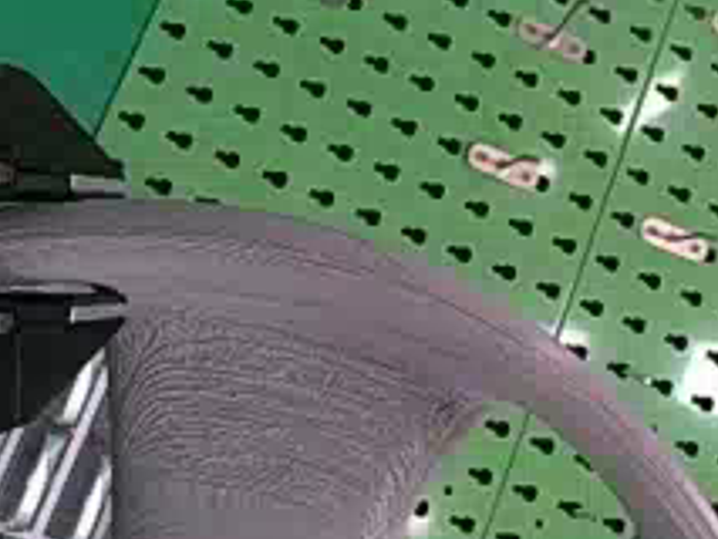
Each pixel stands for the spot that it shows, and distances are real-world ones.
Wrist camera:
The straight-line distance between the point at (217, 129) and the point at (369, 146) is fifteen centimetres.
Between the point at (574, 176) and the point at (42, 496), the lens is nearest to the point at (42, 496).
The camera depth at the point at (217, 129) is seventy-one centimetres.
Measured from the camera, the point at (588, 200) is seventy-four centimetres away.
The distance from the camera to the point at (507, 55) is seventy-three centimetres.
